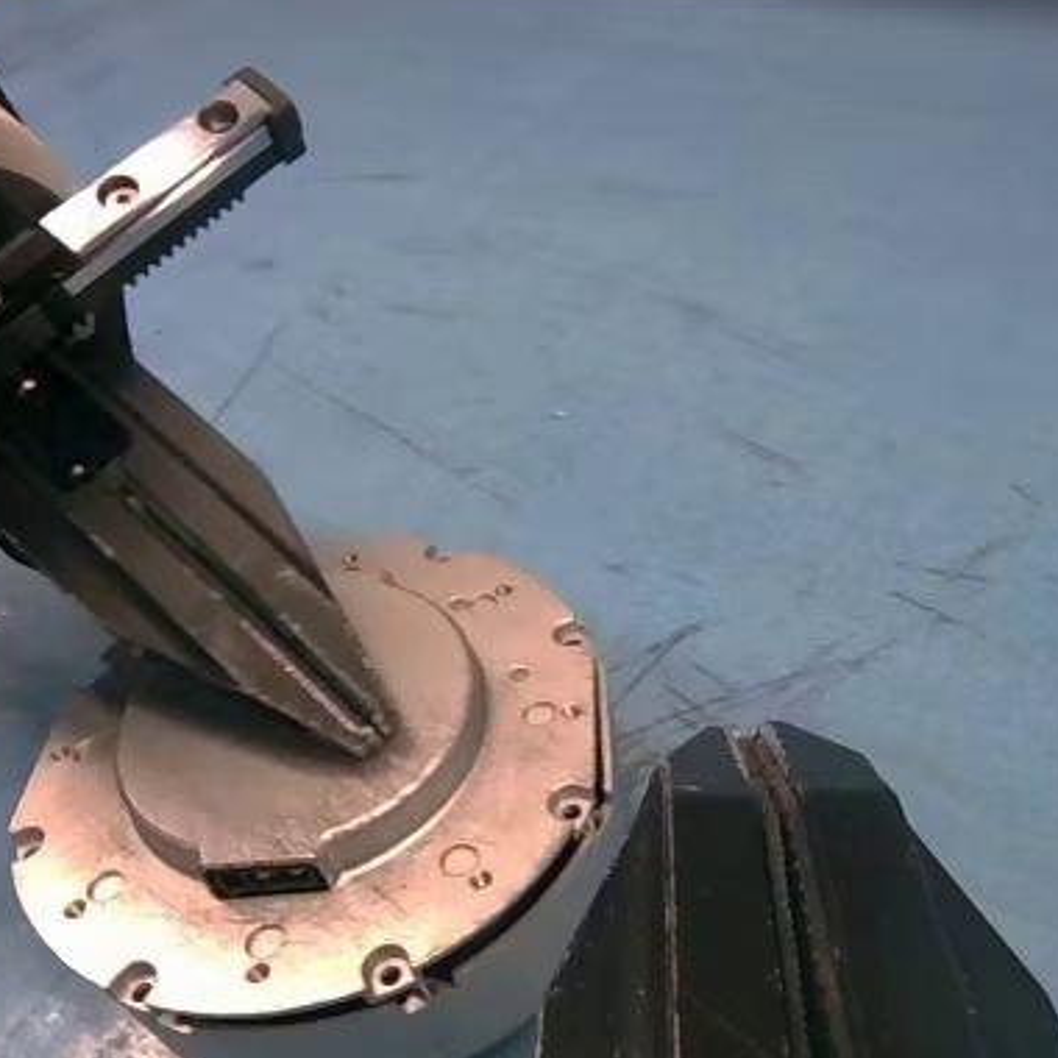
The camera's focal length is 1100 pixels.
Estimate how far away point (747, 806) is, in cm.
8.0
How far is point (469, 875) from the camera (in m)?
0.155
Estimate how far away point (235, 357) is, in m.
0.332
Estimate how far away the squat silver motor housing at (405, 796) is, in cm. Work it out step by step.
Actual span ≈ 8.5 cm
Edge pixels: (95, 981), (603, 680)
Span in pixels = √((603 - 95)² + (981 - 680)²) = 590 px
Distance = focal length × actual span / span in pixels = 1100 × 8.5 / 590 = 15.8 cm
